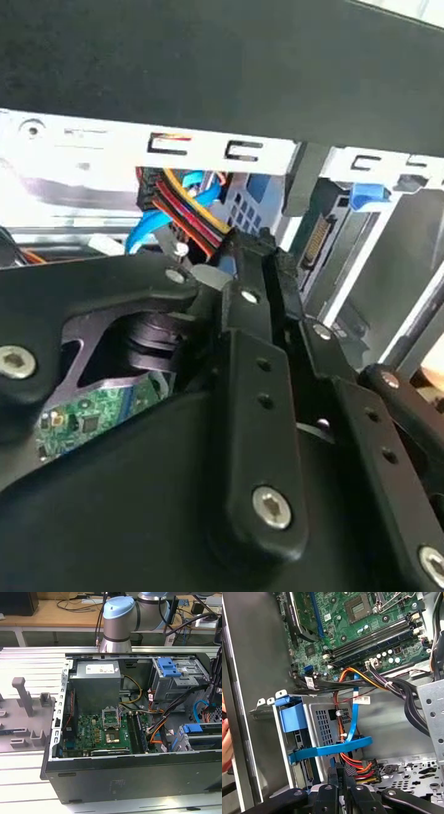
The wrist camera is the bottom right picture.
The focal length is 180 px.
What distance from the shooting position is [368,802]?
94 millimetres

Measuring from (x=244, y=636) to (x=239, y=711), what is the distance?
0.117 m

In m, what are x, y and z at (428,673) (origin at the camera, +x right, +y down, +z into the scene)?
(0.143, -0.044, 0.276)

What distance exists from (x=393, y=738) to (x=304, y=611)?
25.8 cm

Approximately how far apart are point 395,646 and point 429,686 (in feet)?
0.548

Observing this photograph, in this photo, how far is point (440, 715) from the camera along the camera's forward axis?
0.135m

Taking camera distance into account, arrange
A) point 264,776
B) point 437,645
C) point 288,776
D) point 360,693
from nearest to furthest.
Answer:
point 437,645 → point 288,776 → point 264,776 → point 360,693

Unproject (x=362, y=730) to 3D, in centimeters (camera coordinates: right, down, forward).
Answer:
(5.3, 5.0, 33.1)

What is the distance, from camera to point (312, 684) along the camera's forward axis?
10.83 inches

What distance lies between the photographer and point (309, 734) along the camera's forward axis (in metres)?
0.211

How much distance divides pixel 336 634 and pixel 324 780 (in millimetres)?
249

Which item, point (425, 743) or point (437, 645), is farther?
point (425, 743)

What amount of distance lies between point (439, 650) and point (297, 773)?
203 mm

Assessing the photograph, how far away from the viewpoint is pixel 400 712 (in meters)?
0.302

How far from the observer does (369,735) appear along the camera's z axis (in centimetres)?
32.6

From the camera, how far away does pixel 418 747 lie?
0.954 feet

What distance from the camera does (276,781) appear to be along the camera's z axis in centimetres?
25.3

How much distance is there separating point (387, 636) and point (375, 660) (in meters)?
0.045

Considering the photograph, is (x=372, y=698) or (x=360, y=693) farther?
(x=372, y=698)

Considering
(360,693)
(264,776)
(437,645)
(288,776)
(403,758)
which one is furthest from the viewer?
(403,758)

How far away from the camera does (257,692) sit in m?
0.261

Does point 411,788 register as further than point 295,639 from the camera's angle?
No

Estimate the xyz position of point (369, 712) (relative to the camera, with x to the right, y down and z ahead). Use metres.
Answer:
(0.064, 0.016, 0.325)
